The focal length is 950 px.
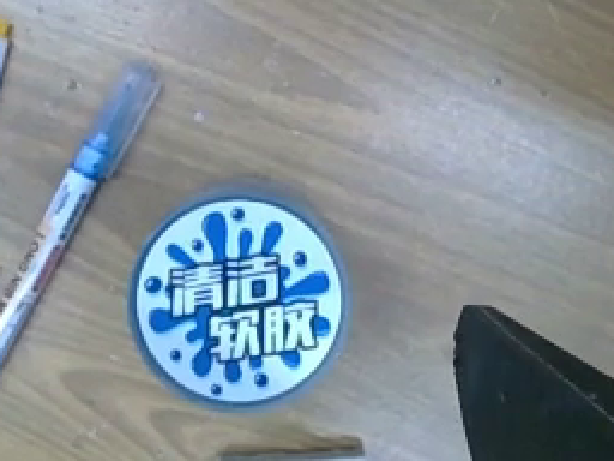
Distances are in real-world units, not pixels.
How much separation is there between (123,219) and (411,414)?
12.5cm

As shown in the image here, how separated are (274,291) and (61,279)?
4.10 inches

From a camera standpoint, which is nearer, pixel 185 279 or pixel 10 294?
pixel 185 279

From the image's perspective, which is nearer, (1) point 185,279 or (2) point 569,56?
(1) point 185,279

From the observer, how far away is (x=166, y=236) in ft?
0.868

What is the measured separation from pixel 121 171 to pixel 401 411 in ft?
0.435

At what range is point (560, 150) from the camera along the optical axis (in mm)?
337

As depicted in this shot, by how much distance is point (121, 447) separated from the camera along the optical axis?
0.343 m

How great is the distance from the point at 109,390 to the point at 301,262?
11.3 cm

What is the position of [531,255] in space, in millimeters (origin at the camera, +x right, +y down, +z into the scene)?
(78, 9, 341)

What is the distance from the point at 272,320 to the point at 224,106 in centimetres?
9.4

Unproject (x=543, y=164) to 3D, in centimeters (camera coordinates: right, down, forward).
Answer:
(8.2, -2.3, 33.7)

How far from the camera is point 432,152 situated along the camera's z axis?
0.335 meters

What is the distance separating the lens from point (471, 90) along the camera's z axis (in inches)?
13.11

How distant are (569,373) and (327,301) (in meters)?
0.155

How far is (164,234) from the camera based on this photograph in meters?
0.264

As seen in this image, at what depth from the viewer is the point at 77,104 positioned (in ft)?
1.076

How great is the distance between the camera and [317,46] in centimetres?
32.9

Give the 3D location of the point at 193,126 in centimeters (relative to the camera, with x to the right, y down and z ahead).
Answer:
(-4.1, -3.7, 33.0)

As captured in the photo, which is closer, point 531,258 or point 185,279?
point 185,279

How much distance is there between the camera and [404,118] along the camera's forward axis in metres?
0.333
